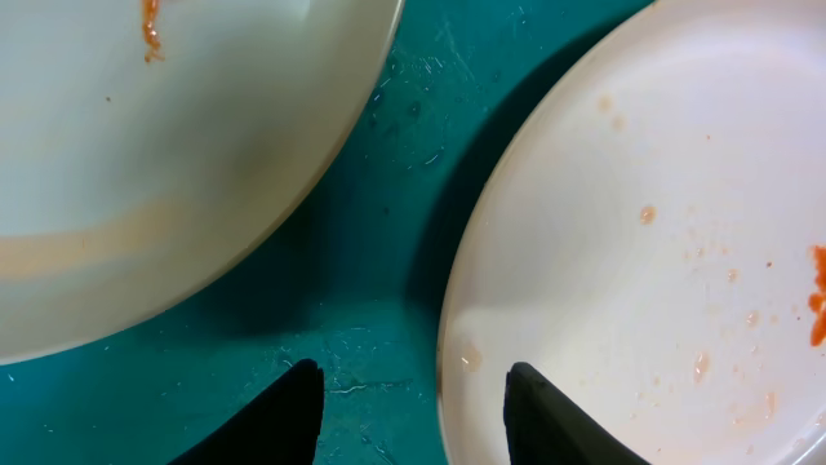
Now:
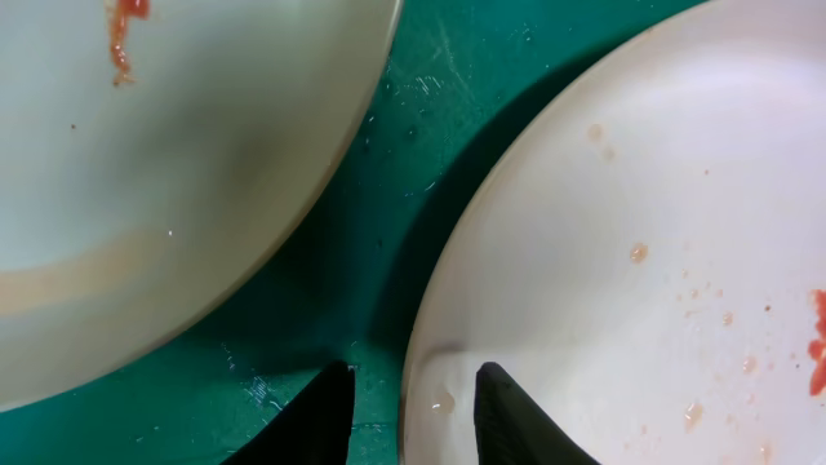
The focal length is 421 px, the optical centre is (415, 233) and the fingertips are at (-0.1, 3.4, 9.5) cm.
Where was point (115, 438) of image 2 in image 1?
[140, 393]
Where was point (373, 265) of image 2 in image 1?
[381, 231]
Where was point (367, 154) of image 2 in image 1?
[373, 127]
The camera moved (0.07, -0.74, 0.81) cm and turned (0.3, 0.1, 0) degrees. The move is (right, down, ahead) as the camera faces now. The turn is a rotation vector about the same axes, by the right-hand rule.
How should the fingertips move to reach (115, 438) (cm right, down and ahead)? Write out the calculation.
Same point in image 1: (140, 393)
Lens distortion: small
With the camera's turn undone = (140, 393) rotated by (-0.3, -0.1, 0) degrees = (138, 396)
Parallax in y = 396 - 438 = -42 px
Pixels from centre = 396 - 233 = 163 px
Depth = (focal length * move down - pixels from centre * move ahead) / parallax = (421 * (-0.74) - 163 * 0.81) / (-42) = (-311.54 - 132.03) / (-42) = -443.57 / (-42) = 10.6 cm
Right of the camera ~ -7.7 cm
Down from the camera ~ 5.2 cm
From the fingertips = (right, down, depth) - fingertips = (-7.7, 5.2, 10.6) - (-0.1, 3.4, 9.5) = (-7.6, 1.8, 1.1) cm
Between the fingers? no
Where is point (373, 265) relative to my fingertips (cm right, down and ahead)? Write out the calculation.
Same point in image 1: (381, 231)
Lens distortion: small
With the camera's turn undone = (381, 231) rotated by (-0.3, -0.1, 0) degrees = (380, 233)
Parallax in y = 233 - 265 = -32 px
Pixels from centre = 233 - 233 = 0 px
Depth = (focal length * move down - pixels from centre * move ahead) / parallax = (421 * (-0.74) - 0 * 0.81) / (-32) = (-311.54 - 0) / (-32) = -311.54 / (-32) = 9.7 cm
Right of the camera = (x - centre x) * depth / focal length = (373 - 415) * 9.7 / 421 = -1.0 cm
Down from the camera = (y - centre y) * depth / focal length = (265 - 233) * 9.7 / 421 = 0.7 cm
From the fingertips = (right, down, depth) - fingertips = (-1.0, 0.7, 9.7) - (-0.1, 3.4, 9.5) = (-0.9, -2.7, 0.2) cm
Between the fingers? no
